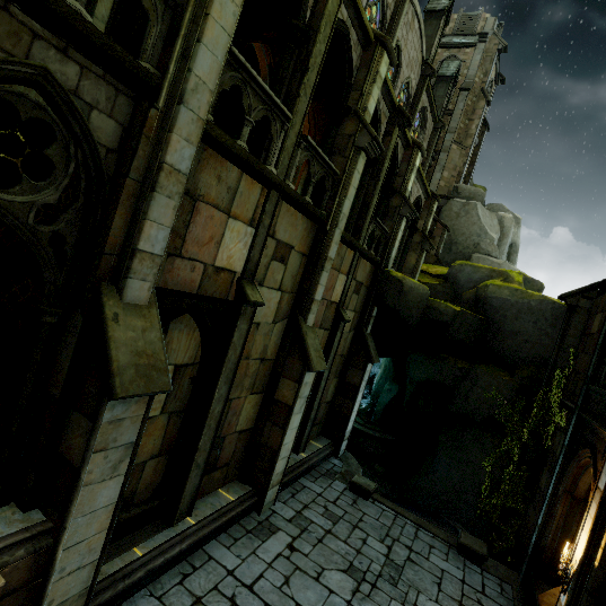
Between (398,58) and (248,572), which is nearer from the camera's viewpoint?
(248,572)

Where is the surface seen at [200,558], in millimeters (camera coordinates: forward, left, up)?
(8409, 2335, -5825)

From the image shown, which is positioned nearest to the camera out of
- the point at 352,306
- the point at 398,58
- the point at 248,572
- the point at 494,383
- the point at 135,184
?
the point at 135,184

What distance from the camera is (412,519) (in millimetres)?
12584

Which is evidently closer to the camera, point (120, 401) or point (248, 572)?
point (120, 401)

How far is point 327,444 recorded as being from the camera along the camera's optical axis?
15513 mm

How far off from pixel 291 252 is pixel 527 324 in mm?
14146

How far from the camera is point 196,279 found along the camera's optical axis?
7.21m

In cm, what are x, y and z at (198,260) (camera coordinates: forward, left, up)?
(709, 203, 84)

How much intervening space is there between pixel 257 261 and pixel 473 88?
3160 centimetres

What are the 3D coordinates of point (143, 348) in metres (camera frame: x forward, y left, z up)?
(5.45, 2.35, -0.66)

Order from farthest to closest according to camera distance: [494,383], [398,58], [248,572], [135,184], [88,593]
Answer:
[398,58], [494,383], [248,572], [88,593], [135,184]

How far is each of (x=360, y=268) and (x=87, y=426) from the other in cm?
1119

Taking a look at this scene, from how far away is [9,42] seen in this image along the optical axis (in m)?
3.96

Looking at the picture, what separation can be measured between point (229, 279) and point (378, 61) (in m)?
8.01

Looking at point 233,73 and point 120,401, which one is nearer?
point 120,401

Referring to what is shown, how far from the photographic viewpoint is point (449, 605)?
9.18 meters

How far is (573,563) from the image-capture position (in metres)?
7.59

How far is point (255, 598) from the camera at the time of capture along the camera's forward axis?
25.5ft

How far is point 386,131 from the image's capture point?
13469 mm

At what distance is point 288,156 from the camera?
8.46 metres

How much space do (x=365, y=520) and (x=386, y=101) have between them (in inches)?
567

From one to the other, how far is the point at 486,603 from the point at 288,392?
780 centimetres
